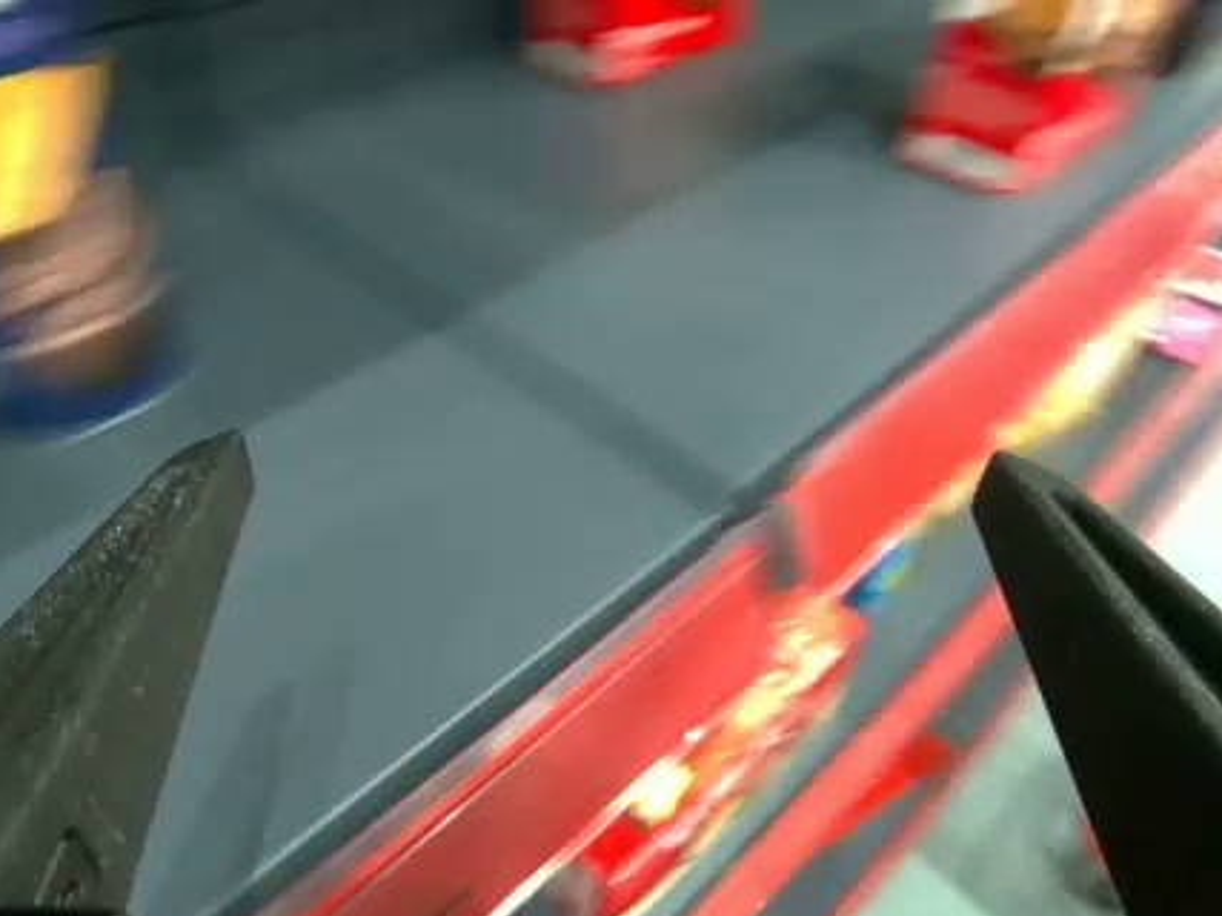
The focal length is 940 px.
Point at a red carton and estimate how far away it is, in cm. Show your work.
Pixel: (1000, 127)
Opposite edges: (982, 188), (1031, 76)
Apparent size = √((1031 − 982)² + (188 − 76)²) = 122 px
Real size ≈ 5.1 cm
Depth = focal length × real size ÷ apparent size = 940 × 5.1 ÷ 122 = 39.3 cm
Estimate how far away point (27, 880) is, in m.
0.07
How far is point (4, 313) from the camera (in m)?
0.25
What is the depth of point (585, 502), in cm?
26.8
